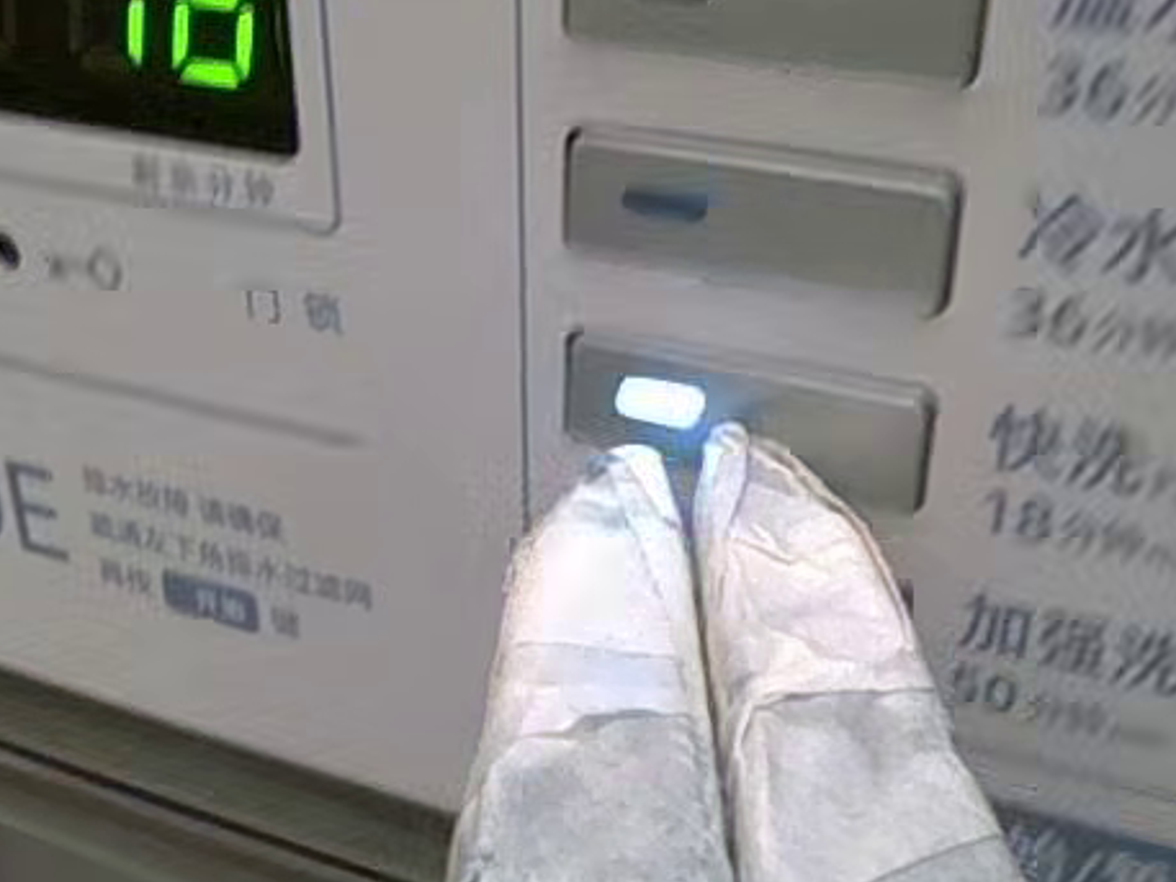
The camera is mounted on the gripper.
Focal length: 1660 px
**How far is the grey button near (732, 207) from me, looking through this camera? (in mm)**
About 127 millimetres

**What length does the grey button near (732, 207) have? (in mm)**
About 30 millimetres

